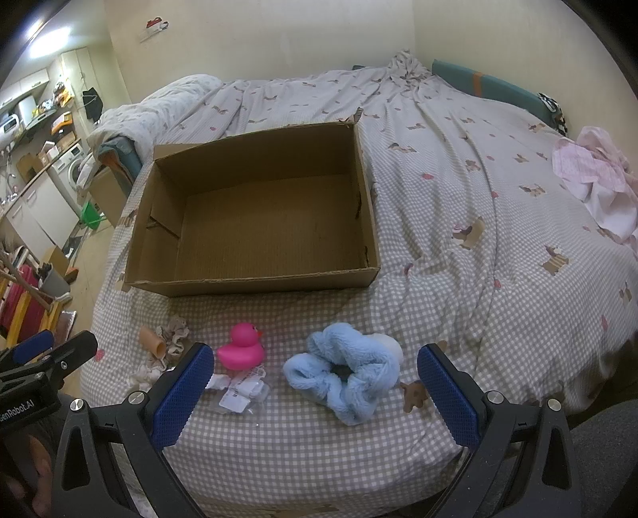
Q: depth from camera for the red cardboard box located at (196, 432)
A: Not found
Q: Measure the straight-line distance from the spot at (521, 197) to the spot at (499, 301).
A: 12 inches
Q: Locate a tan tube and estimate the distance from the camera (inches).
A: (154, 342), 9 inches
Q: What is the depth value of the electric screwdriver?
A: Can't see any electric screwdriver
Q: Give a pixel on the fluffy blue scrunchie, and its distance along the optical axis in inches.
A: (346, 370), 8 inches
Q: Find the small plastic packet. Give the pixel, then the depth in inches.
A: (242, 393), 8 inches
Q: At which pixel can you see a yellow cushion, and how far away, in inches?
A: No yellow cushion in this image
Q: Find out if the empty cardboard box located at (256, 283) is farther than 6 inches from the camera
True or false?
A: True
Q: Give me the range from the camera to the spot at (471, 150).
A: 18 inches
